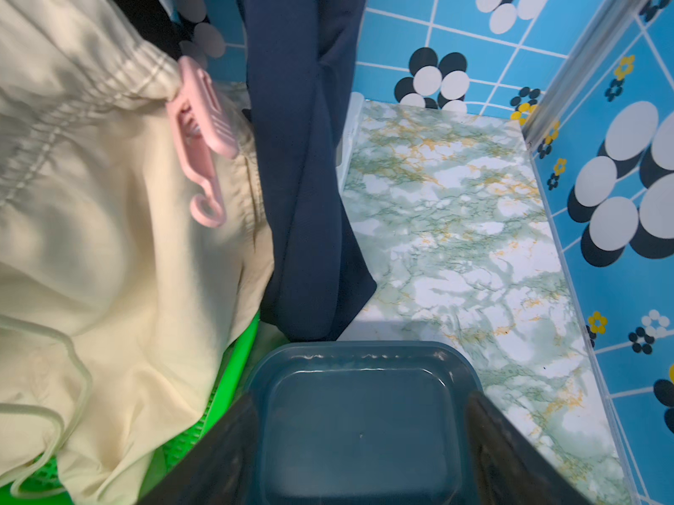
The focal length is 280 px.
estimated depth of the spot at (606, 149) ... 16.4 inches
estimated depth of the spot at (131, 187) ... 6.5 inches
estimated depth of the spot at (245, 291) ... 10.2 inches
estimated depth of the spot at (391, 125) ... 22.9 inches
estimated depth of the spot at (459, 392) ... 13.1 inches
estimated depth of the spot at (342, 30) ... 5.2 inches
